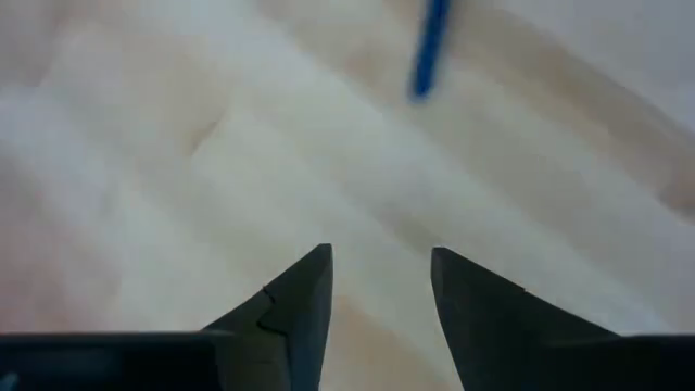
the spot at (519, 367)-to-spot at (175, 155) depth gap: 17cm
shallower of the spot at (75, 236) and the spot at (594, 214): The spot at (594, 214)
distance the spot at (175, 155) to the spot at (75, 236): 9cm
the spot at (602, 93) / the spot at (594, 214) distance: 6cm
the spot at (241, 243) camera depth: 22cm
